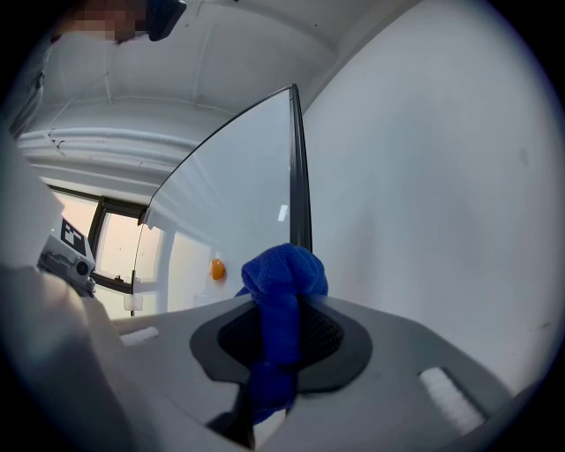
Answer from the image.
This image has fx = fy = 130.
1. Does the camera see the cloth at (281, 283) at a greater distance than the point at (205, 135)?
nope
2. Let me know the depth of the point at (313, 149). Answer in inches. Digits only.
29.2
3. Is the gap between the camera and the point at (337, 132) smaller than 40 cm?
nope
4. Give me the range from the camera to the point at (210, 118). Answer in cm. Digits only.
137.0
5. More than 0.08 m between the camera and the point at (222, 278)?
yep
